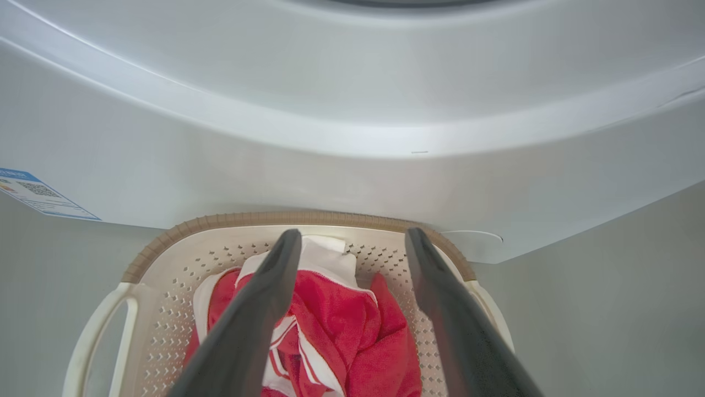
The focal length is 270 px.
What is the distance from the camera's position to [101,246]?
33.2cm

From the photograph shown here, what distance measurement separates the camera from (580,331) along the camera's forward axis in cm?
41.1

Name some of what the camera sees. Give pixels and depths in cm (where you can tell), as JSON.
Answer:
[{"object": "clothes", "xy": [341, 325], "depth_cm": 24.5}, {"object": "basket", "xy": [166, 259]}, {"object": "blue sticker", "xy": [39, 193]}]

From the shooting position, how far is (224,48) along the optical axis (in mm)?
137

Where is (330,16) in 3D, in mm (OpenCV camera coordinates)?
(-9, -82, 123)

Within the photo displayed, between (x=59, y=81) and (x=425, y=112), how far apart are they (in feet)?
0.687

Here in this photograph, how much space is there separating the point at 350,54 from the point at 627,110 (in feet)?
0.500

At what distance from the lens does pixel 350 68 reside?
147 millimetres

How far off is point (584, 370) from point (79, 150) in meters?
0.668

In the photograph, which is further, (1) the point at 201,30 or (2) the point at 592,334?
(2) the point at 592,334

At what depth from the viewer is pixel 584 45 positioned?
124 mm

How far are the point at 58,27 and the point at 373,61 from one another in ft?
0.523

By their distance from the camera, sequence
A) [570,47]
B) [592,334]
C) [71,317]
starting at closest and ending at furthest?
[570,47], [71,317], [592,334]

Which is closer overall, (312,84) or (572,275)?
(312,84)

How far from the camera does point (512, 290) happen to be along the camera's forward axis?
1.372 ft

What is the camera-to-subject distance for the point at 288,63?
0.474 feet

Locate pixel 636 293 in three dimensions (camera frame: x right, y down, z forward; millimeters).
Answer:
(538, 190, 469)

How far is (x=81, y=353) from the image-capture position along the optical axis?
0.173 m
